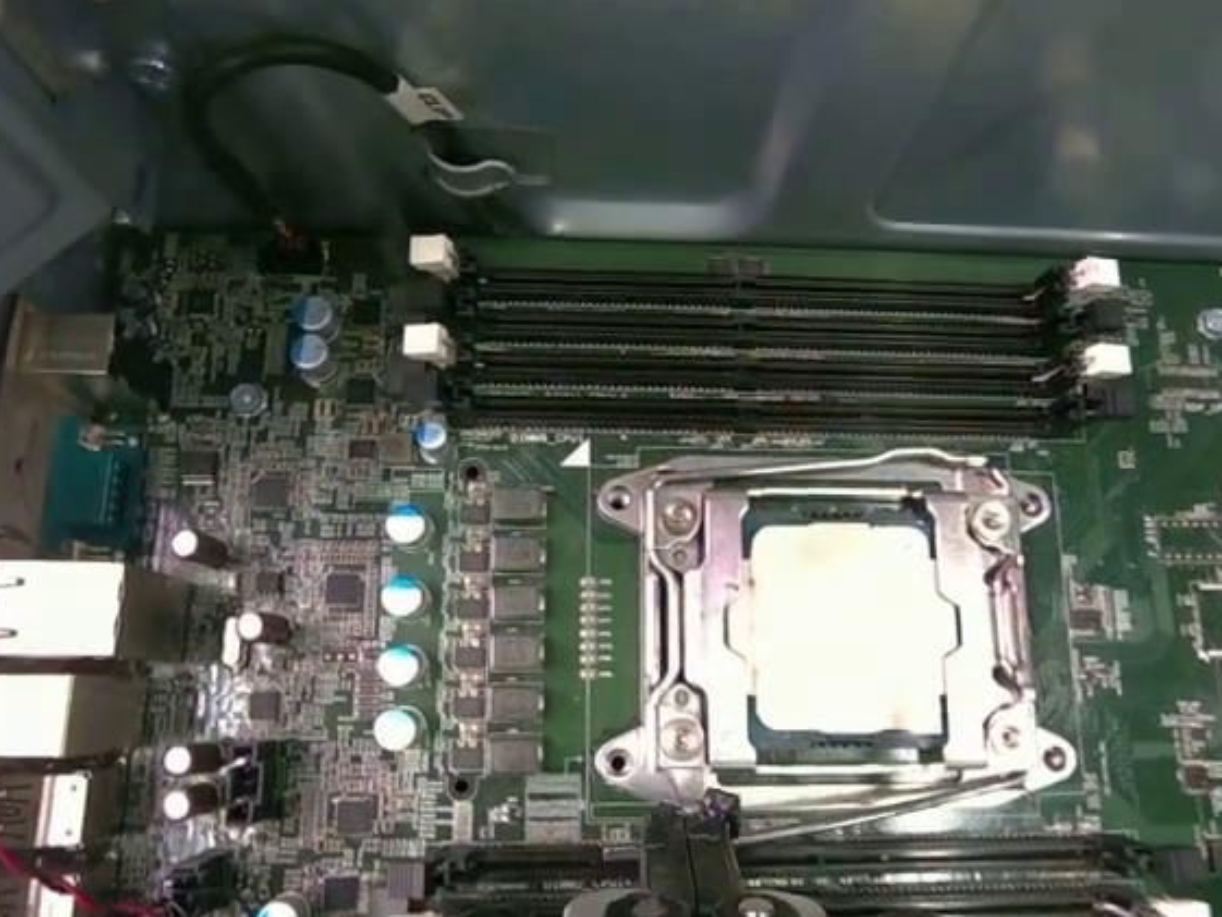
Is the cpu's width under 9 cm? -> yes
